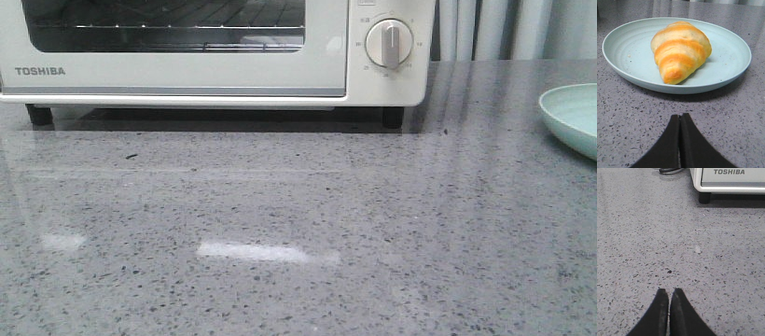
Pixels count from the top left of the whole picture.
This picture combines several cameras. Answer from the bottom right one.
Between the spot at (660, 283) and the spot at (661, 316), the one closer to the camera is the spot at (661, 316).
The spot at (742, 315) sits 16 centimeters from the camera.
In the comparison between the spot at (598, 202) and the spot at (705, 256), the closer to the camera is the spot at (705, 256).
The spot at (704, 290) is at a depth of 18 centimeters.
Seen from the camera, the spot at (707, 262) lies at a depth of 21 centimeters.
